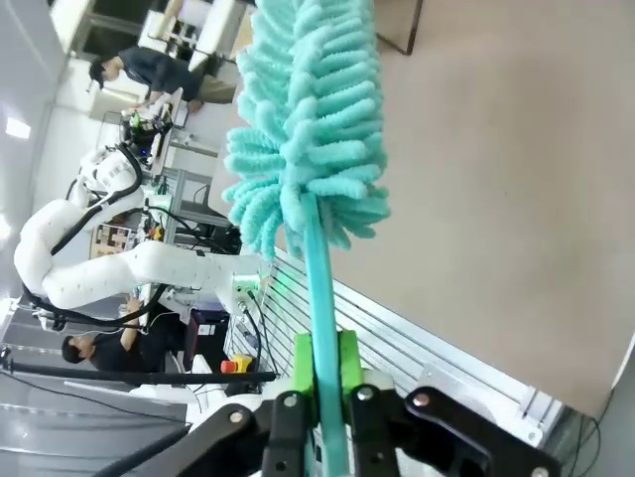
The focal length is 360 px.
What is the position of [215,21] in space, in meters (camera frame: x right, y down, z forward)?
(-0.585, -1.277, 1.707)

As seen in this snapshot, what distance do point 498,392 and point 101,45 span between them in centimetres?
649.1

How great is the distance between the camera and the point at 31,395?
277.7 cm

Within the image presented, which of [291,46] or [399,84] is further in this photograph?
[399,84]

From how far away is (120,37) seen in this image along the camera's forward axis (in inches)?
179.17

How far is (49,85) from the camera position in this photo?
3803mm

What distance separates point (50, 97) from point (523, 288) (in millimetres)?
6192

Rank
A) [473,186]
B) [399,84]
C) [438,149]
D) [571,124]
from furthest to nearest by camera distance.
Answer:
[399,84], [438,149], [473,186], [571,124]

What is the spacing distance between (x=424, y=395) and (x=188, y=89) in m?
2.537

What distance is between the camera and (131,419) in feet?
10.605

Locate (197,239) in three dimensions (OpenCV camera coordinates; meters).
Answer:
(-0.908, -0.041, 2.598)

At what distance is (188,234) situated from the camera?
2.552 metres

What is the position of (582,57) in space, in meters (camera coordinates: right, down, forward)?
(0.291, -0.207, 0.275)

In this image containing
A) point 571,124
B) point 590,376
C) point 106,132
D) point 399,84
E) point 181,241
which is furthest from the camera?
point 106,132

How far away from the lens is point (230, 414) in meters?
0.093

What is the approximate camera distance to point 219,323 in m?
2.343

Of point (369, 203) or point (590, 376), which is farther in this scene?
point (590, 376)

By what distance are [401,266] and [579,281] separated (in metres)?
0.238

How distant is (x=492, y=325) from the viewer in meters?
0.351

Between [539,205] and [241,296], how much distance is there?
0.874 metres

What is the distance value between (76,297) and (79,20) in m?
5.599

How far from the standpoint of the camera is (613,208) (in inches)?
10.02

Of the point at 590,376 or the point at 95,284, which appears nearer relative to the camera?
the point at 590,376
